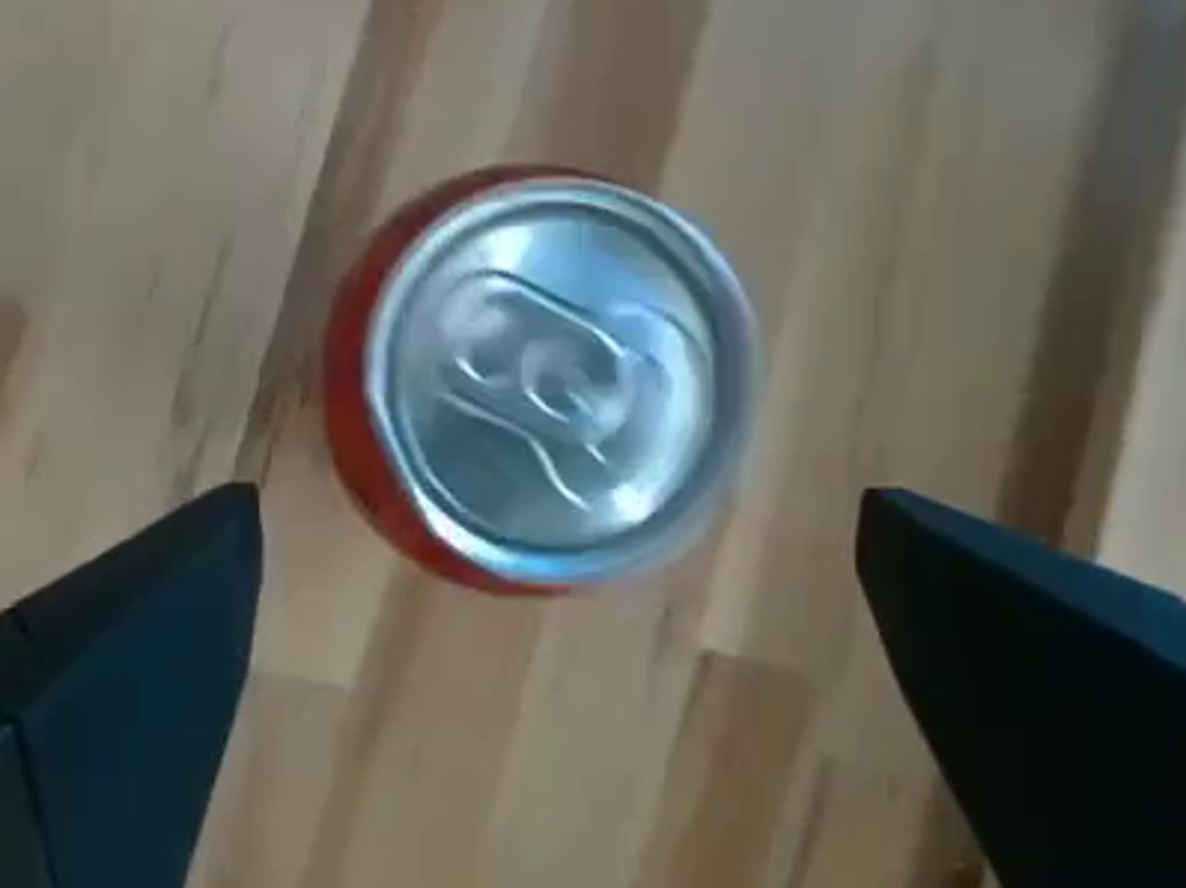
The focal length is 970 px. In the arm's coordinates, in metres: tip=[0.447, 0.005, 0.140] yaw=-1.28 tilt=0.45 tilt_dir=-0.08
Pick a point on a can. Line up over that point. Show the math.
Can: pixel (543, 338)
Spot straight below the gripper: (545, 511)
Offset right in the image ≈ 0.000 m
Offset up in the image ≈ 0.023 m
Image right, in the arm's axes = (cos(yaw), sin(yaw)) = (cos(-1.28), sin(-1.28)) = (0.287, -0.958)
Image up, in the arm's axes = (-sin(yaw), cos(yaw)) = (0.958, 0.287)
Move = offset right × image right + offset up × image up = 0.000 × (0.287, -0.958) + 0.023 × (0.958, 0.287) = (0.022, 0.007) m
Goal = tip + move = (0.447, 0.005) + (0.022, 0.007) = (0.469, 0.012) m
Distance to move = √(0.022² + 0.007²) = 0.023 m
Lined up to begin with (within 0.02 m)? 0.023 ≥ 0.02, so no
